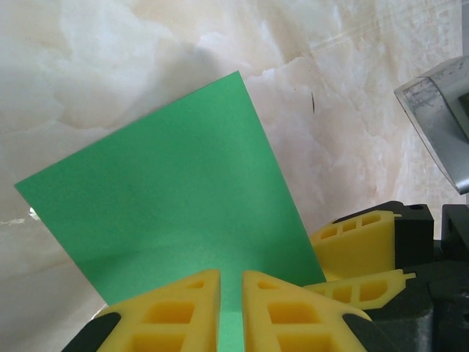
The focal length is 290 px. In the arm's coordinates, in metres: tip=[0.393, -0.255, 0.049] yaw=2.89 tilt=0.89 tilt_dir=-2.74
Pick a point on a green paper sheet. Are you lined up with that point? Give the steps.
Green paper sheet: at (181, 194)
Going straight down, the gripper lands at: (187, 268)
Gap right in the picture ≈ -0.004 m
Gap up in the picture ≈ 0.029 m
Picture right, in the arm's axes = (cos(yaw), sin(yaw)) = (cos(2.89), sin(2.89)) = (-0.969, 0.249)
Picture up, in the arm's axes = (-sin(yaw), cos(yaw)) = (-0.249, -0.969)
Move = gap right * picture right + gap up * picture up = -0.004 * (-0.969, 0.249) + 0.029 * (-0.249, -0.969) = (-0.003, -0.029) m
New position = tip + move = (0.393, -0.255) + (-0.003, -0.029) = (0.390, -0.284) m
Distance to move = sqrt((-0.003)^2 + (-0.029)^2) = 0.029 m
Lined up (within 0.02 m)? 0.029 >= 0.02, so no
